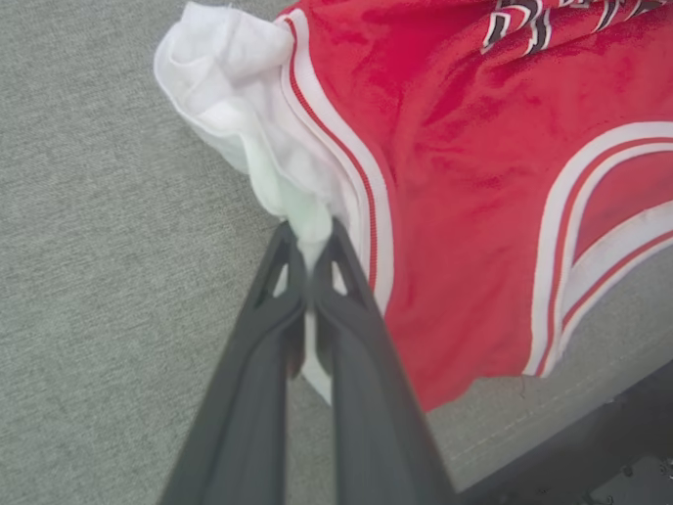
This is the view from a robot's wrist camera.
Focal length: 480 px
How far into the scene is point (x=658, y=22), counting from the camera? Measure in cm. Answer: approximately 24.6 cm
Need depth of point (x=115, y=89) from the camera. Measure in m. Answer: approximately 0.186 m
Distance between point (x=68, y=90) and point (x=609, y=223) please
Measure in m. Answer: approximately 0.241 m
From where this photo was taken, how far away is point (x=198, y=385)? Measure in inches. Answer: approximately 7.0 in
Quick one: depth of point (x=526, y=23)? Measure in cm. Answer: approximately 22.0 cm
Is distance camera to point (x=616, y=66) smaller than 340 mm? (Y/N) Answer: Y
